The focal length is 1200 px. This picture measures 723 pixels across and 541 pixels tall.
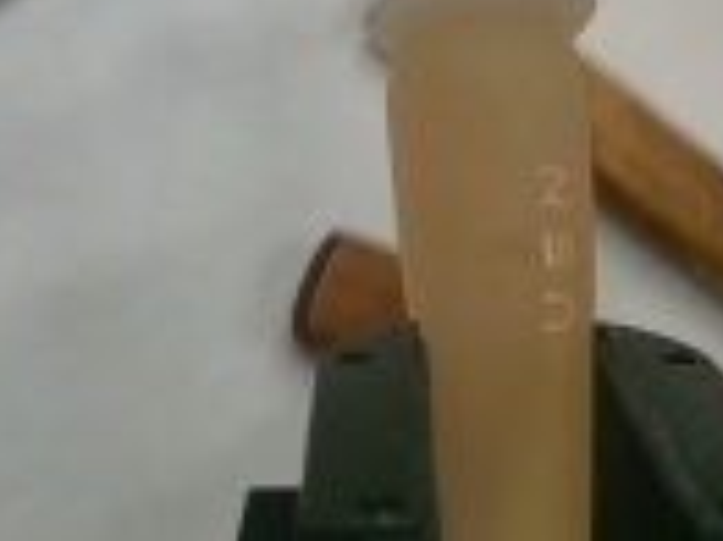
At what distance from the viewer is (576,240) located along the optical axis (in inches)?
3.77

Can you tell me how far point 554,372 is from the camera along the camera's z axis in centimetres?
9.3

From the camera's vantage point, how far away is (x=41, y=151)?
16.2 cm

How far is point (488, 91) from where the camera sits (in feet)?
0.31

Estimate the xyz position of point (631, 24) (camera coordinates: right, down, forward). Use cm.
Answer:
(4.2, -3.8, 18.6)

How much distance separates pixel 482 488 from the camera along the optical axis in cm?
9.1

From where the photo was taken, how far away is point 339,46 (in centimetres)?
17.6

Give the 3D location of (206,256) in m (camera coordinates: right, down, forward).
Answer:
(-0.020, -0.002, 0.161)

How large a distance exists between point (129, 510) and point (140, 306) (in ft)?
0.09

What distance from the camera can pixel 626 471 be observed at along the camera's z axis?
0.09 metres

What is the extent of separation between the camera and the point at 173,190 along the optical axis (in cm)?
16.4

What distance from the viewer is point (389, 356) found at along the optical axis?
0.323ft

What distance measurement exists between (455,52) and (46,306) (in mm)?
79

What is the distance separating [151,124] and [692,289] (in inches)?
3.15

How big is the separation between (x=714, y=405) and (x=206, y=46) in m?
0.10

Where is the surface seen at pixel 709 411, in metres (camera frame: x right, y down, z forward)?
(0.026, 0.010, 0.087)
